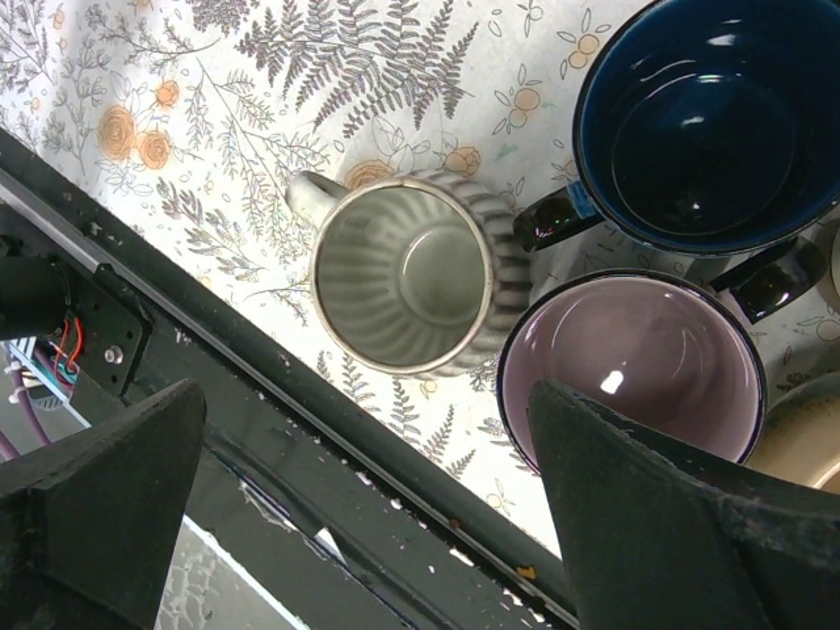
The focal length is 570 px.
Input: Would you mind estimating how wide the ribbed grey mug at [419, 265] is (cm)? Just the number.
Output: 10.0
